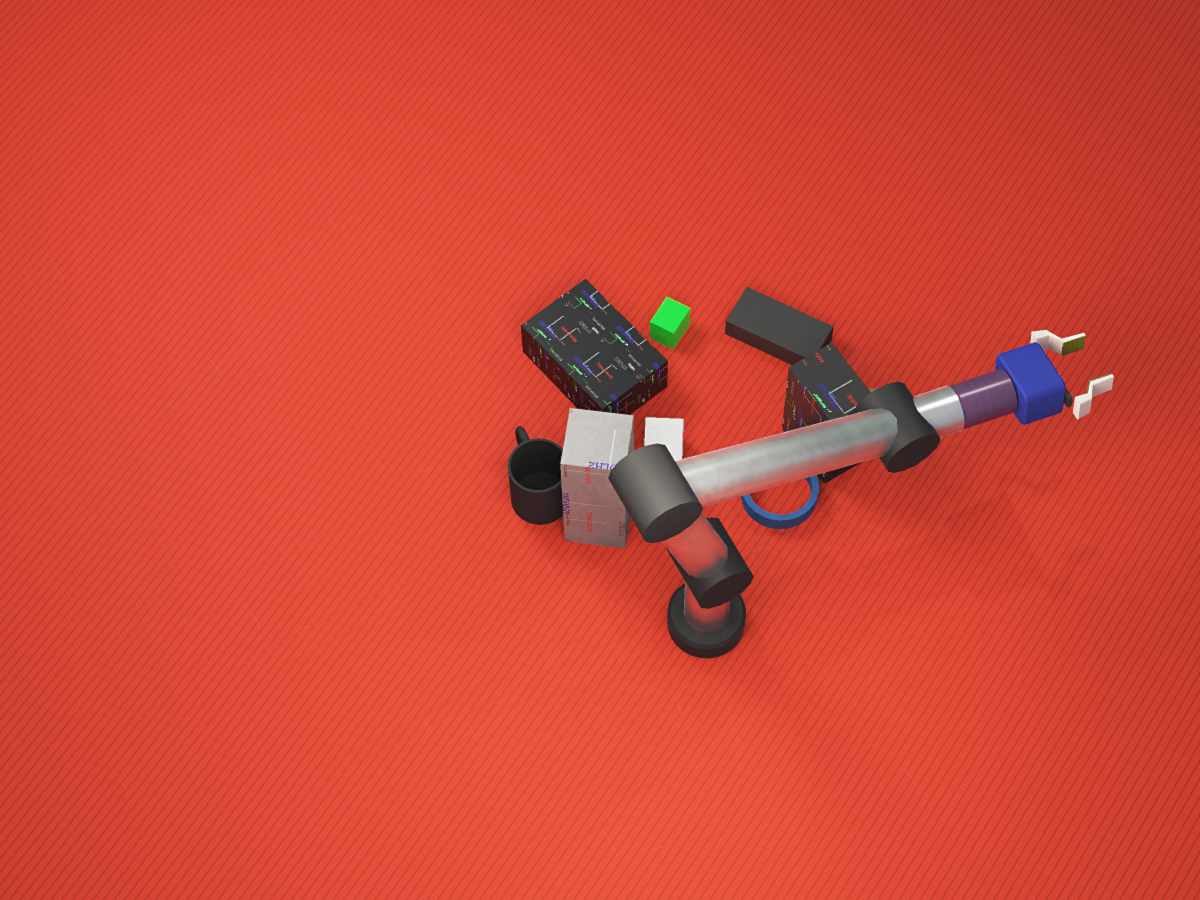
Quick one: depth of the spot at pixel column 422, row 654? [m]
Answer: 2.86 m
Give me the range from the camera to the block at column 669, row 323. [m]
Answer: 3.01 m
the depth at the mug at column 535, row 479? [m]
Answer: 2.96 m
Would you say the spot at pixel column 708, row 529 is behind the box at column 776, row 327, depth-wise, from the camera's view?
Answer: No
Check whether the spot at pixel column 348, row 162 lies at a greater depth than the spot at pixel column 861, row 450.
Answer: Yes
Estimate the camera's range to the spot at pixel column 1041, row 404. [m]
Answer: 2.74 m
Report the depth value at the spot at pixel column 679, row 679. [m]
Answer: 2.84 m
